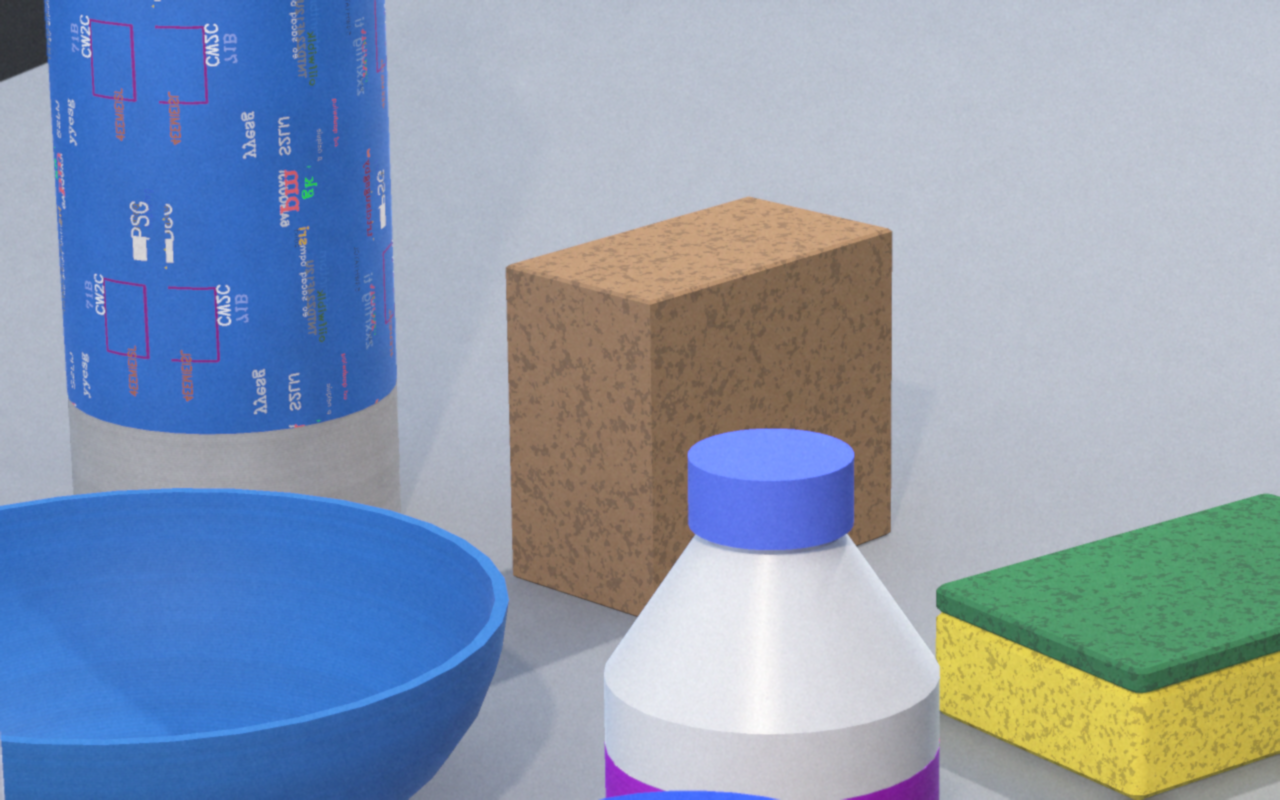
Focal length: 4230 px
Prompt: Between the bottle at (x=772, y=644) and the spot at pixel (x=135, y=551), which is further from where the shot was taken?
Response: The spot at pixel (x=135, y=551)

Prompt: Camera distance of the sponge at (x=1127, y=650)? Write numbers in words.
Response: Ninety-six centimetres

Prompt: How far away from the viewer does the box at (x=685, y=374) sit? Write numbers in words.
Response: One hundred six centimetres

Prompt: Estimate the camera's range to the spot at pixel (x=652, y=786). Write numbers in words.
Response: Seventy-six centimetres

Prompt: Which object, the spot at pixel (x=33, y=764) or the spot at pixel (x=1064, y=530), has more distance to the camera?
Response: The spot at pixel (x=1064, y=530)

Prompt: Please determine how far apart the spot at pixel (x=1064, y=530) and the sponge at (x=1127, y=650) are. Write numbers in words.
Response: Eighteen centimetres

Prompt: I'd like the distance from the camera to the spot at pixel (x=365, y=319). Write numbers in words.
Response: One hundred eleven centimetres

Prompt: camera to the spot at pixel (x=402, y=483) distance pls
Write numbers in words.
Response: One hundred eighteen centimetres

